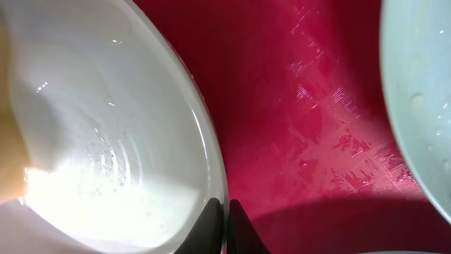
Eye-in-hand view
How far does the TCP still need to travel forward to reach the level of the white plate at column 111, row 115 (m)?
0.024 meters
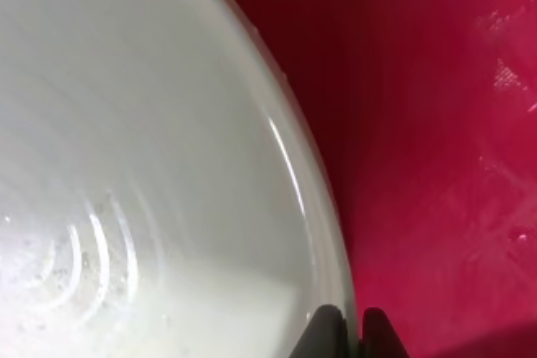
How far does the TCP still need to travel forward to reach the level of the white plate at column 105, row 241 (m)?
0.029 meters
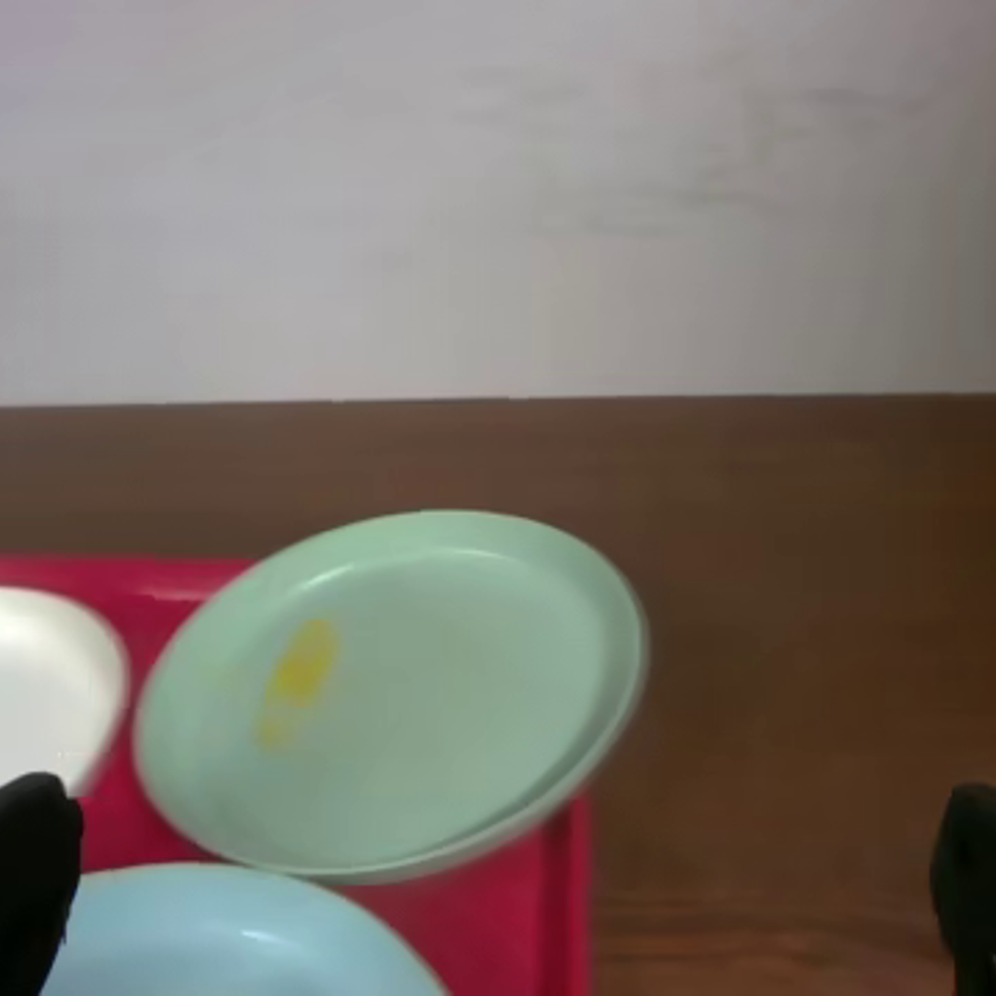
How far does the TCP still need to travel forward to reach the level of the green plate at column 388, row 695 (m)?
0.213 meters
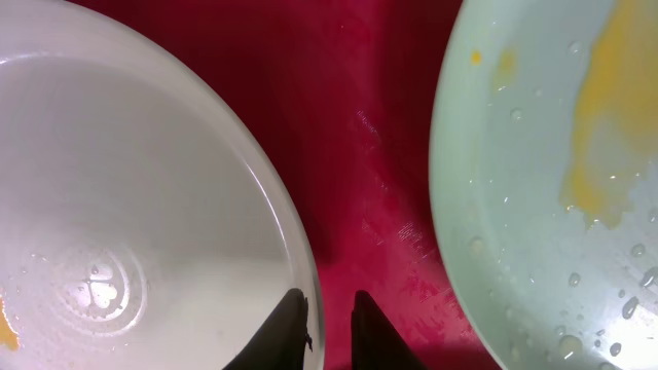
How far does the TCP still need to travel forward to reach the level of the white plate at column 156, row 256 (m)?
0.024 meters
